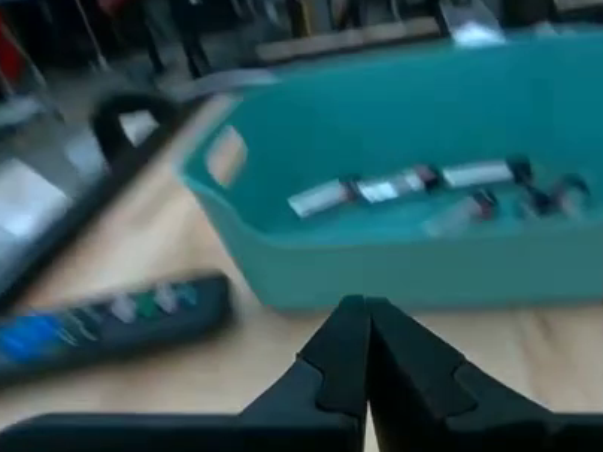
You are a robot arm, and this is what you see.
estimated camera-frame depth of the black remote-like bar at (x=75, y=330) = 22 centimetres.
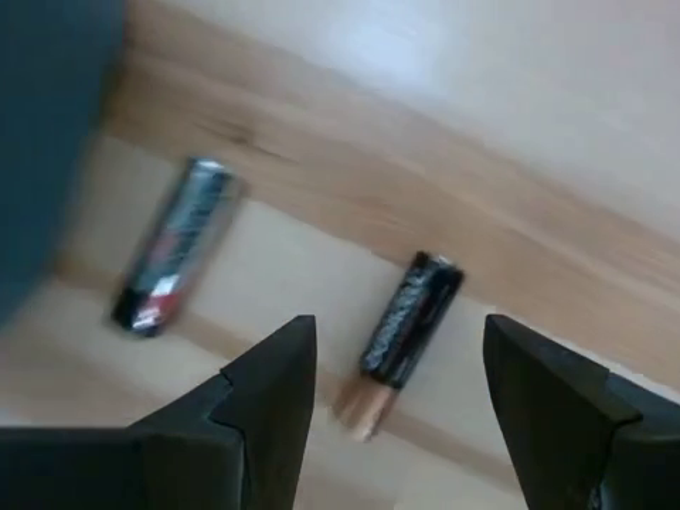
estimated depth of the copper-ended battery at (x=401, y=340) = 11 centimetres.
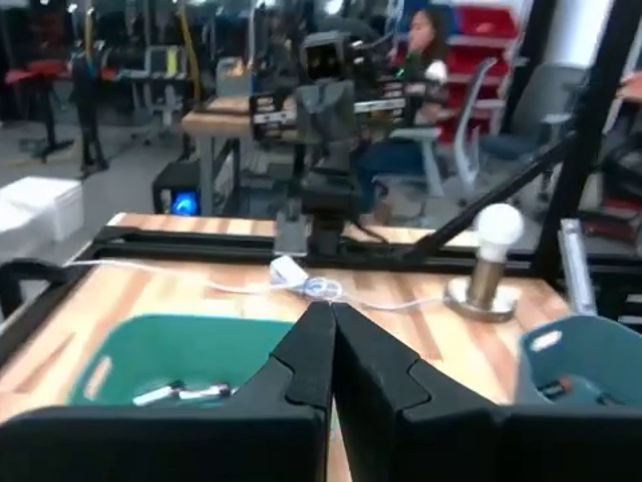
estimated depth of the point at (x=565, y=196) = 66 centimetres.
